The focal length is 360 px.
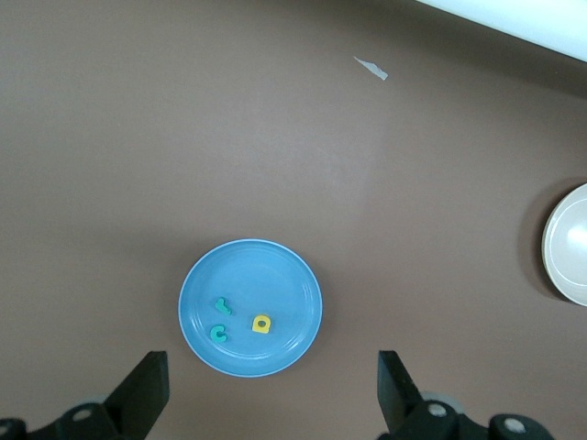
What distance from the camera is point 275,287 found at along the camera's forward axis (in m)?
0.51

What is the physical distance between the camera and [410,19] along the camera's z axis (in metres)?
0.50

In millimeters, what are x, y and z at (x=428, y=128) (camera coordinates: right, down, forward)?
(193, -139, 516)

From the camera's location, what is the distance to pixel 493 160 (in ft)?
1.74

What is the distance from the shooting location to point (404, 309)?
53.7 centimetres

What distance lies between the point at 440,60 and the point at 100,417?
56.6cm

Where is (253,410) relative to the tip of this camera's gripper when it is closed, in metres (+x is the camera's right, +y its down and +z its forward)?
(-0.054, 0.218, 0.367)

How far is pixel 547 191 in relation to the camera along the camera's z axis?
0.54 m

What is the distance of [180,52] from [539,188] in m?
0.56

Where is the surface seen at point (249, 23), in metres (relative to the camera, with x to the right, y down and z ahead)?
(-0.063, -0.274, 0.481)

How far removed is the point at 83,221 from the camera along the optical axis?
486 millimetres

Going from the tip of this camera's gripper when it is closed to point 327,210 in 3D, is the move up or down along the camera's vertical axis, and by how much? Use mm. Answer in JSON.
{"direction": "up", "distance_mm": 82}

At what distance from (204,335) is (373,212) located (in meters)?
0.30

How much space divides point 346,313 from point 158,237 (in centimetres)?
29.3

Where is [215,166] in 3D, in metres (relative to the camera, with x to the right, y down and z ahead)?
(-0.112, -0.080, 0.495)

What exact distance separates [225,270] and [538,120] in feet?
1.69

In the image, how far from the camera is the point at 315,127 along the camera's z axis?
502mm

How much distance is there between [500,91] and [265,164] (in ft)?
1.19

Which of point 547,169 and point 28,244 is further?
point 547,169

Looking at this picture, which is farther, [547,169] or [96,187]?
[547,169]

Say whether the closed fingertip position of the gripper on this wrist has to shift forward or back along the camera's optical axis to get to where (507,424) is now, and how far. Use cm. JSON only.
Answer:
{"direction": "back", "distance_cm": 6.9}

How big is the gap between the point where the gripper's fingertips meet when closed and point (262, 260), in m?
0.34

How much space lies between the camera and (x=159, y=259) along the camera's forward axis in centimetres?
50.0

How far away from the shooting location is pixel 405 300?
21.11 inches
